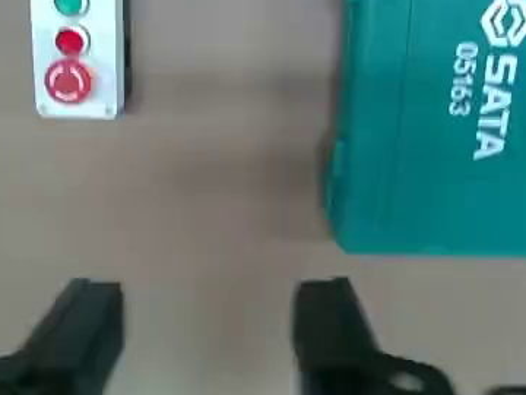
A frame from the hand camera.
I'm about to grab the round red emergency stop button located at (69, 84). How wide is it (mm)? 39 mm
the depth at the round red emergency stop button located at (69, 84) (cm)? 46.9 cm
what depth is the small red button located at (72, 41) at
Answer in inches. 18.4 in
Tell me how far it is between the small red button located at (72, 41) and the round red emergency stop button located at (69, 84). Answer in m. 0.035 m
